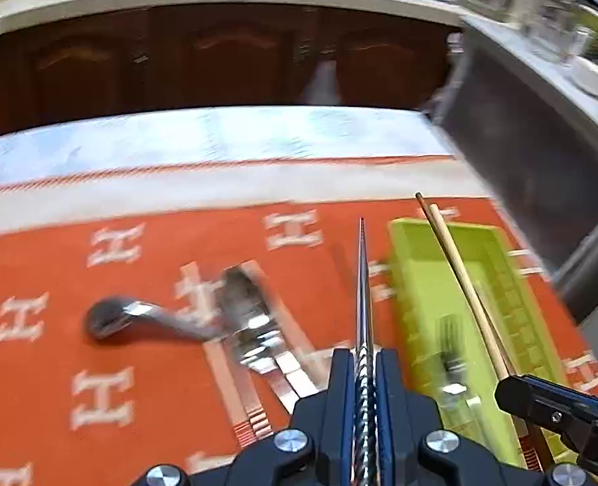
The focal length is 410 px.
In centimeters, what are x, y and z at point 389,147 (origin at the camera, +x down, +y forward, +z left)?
(-12.9, 53.1, -12.0)

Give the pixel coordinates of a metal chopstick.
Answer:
(364, 315)

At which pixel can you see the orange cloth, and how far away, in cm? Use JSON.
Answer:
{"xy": [40, 407], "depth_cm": 24.5}

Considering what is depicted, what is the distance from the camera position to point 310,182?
0.449m

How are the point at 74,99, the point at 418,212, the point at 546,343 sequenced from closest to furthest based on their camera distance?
1. the point at 546,343
2. the point at 418,212
3. the point at 74,99

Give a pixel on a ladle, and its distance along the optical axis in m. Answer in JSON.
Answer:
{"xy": [140, 324], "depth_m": 0.308}

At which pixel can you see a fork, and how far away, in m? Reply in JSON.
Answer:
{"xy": [447, 341], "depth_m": 0.328}

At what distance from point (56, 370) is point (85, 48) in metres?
0.703

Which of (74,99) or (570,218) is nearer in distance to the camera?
(570,218)

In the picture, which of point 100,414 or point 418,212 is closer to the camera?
point 100,414

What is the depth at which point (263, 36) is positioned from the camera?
0.799 metres

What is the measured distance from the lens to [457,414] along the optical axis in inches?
11.09

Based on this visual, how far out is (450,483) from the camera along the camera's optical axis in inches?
2.60

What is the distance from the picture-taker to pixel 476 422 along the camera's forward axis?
27.8 centimetres

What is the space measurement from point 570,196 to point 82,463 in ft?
2.654

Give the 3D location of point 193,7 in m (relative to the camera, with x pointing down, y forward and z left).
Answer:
(-0.472, 0.710, 0.228)

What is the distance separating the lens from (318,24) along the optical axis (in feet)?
2.645

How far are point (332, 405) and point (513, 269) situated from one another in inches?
12.49

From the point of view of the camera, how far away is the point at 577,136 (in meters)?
0.600

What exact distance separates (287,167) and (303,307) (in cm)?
18.5

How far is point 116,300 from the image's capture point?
297mm
